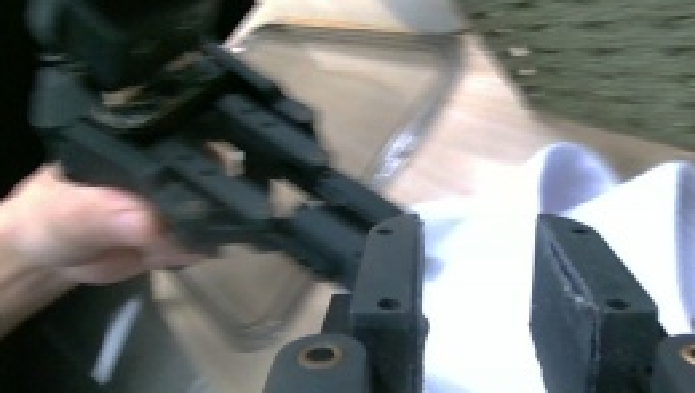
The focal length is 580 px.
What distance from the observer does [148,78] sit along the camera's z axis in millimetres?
222

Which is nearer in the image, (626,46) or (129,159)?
(626,46)

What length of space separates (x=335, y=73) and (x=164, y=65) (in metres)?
0.186

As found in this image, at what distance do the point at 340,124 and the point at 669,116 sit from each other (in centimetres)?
21.0

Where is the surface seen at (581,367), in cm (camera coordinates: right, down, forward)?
(3.1, 2.3, 7.4)

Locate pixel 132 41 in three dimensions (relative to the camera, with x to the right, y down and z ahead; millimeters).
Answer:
(-68, -50, 200)

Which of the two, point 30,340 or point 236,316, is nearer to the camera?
point 236,316

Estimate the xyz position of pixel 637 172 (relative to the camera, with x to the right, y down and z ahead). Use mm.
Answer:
(105, -9, 198)

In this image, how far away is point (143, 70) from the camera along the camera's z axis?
0.216m

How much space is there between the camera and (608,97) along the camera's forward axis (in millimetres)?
200

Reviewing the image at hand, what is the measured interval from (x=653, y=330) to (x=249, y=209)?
5.68 inches

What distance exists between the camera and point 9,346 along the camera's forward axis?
461mm

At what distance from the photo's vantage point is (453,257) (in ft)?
0.673

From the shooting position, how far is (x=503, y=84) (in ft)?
0.907

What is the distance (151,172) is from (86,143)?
2.4 centimetres

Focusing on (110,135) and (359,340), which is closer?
(359,340)

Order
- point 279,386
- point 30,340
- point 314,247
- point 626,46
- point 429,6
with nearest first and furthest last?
point 279,386, point 626,46, point 314,247, point 429,6, point 30,340

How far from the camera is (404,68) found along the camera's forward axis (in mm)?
342

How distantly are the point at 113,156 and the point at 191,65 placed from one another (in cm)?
5.1

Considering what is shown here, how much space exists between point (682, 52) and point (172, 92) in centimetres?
17.0

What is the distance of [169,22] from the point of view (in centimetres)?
21.0

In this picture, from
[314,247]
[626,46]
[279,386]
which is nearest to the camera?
[279,386]

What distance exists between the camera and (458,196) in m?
0.256
